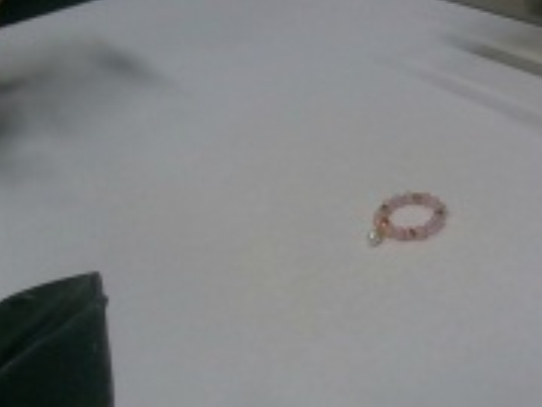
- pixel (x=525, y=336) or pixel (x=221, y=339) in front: pixel (x=525, y=336)
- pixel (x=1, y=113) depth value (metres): 0.419
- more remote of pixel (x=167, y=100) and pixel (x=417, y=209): pixel (x=167, y=100)
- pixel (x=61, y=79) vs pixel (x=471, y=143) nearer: pixel (x=471, y=143)
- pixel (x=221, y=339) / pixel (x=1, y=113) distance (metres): 0.271
